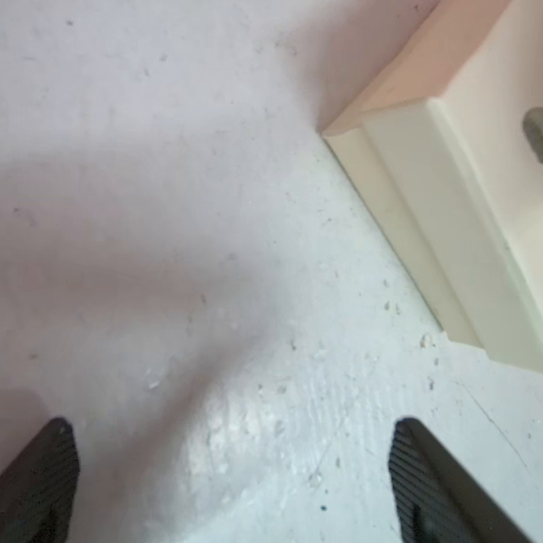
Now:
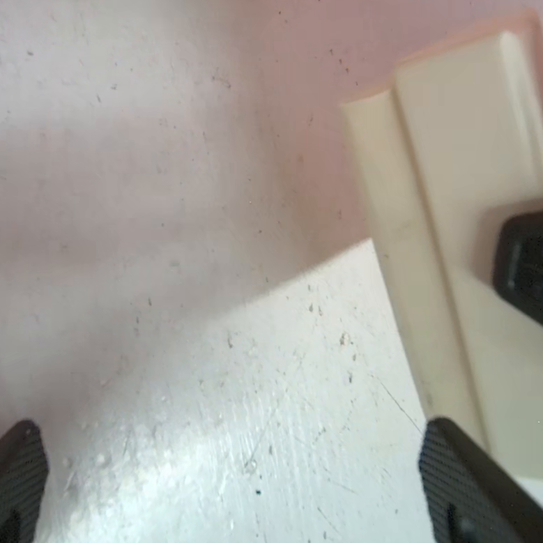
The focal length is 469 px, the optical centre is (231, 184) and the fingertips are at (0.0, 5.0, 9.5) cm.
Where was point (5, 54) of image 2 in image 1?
[41, 25]
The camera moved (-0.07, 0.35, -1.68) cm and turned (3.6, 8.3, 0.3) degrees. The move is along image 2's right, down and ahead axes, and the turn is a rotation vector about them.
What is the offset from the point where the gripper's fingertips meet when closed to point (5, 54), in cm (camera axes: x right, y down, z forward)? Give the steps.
Match in image 1: (41, 25)
Lens distortion: small
Corrected for the turn = (41, 25) rotated by (-3.6, -8.3, -0.3) degrees = (-40, 48)
Parallax in x = -40 - 5 = -45 px
Pixels from centre = -40 - 231 = -271 px
Depth = (focal length * move right - pixels from centre * move ahead) / parallax = (469 * (-0.07) - (-271) * (-1.68)) / (-45) = (-32.83 - 455.28) / (-45) = -488.11 / (-45) = 10.8 cm
Right of the camera ~ -5.2 cm
Down from the camera ~ -2.8 cm
Offset = (right, down, depth) - fingertips = (-5.2, -2.8, 10.8) - (0.0, 5.0, 9.5) = (-5.2, -7.8, 1.3) cm
Would closing now pinch that exact spot? no
